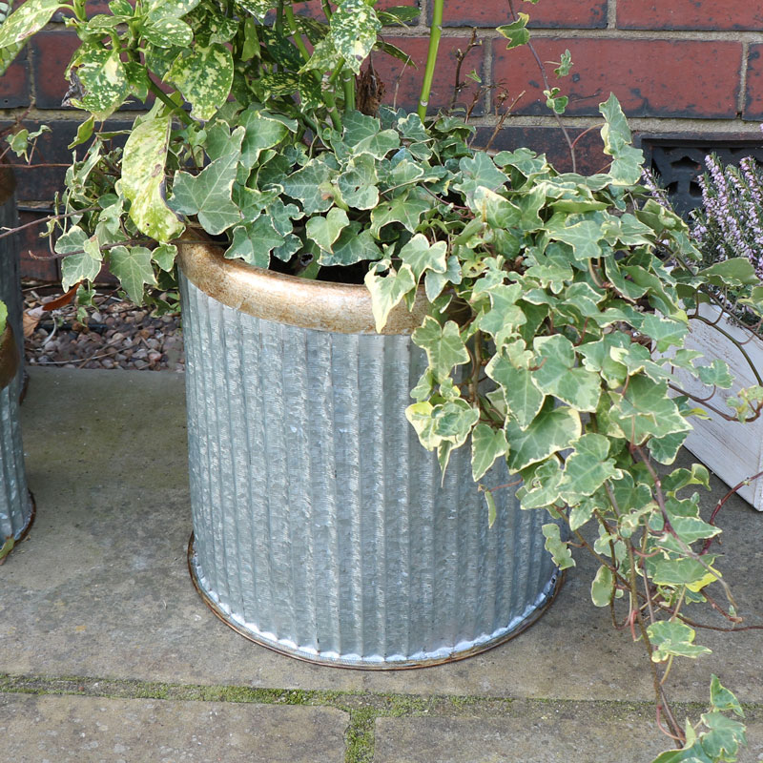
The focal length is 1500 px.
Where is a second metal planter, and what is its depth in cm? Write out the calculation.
Pixel: (338, 483)
Endpoints: (183, 248), (458, 657)
Size in pixels = √((458 - 183)² + (657 - 248)²) = 493 px
True size ≈ 37.0 cm
Depth = focal length × true size / size in pixels = 1500 × 37.0 / 493 = 112.6 cm
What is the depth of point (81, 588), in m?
1.255
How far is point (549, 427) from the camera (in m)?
1.006
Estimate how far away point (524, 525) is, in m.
1.165
